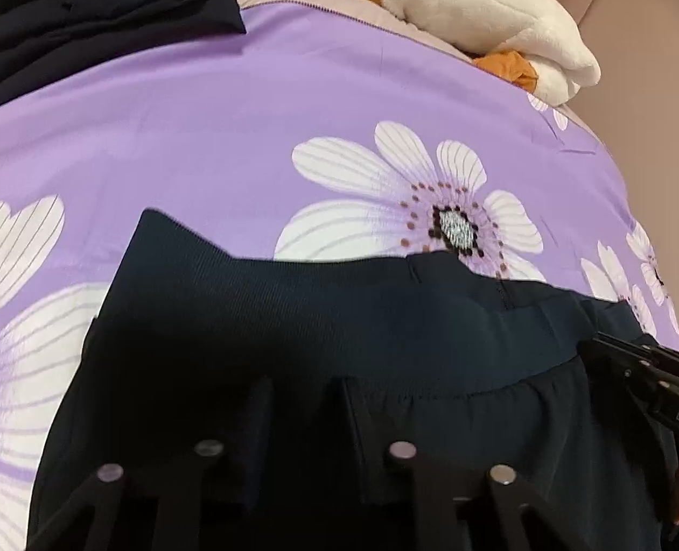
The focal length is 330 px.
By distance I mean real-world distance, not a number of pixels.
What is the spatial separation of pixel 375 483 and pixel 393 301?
0.097 meters

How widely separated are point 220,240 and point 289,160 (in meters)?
0.077

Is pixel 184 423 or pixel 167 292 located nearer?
pixel 184 423

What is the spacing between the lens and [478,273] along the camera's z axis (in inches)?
7.81

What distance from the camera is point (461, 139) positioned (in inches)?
12.07

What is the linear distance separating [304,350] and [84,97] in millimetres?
248

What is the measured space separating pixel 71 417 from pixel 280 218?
0.134 m

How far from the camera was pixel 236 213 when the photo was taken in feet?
0.525

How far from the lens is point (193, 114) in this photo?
19.2 cm

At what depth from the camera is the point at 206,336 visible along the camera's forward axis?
11.7cm

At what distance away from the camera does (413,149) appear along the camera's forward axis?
25.7 cm

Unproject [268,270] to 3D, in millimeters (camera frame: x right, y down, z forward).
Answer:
(-31, -2, 145)

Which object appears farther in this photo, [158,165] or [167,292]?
[158,165]

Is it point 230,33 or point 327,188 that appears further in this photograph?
point 230,33

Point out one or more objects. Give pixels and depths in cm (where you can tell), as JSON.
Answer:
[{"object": "white fleece", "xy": [483, 12]}, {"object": "purple flowered bedspread", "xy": [203, 130], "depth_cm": 18.8}, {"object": "wide elastic waistband", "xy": [365, 324], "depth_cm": 14.1}]

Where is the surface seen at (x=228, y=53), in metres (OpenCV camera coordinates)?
(-0.093, -0.203, 0.236)

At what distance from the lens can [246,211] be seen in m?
0.163

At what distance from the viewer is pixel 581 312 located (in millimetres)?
198
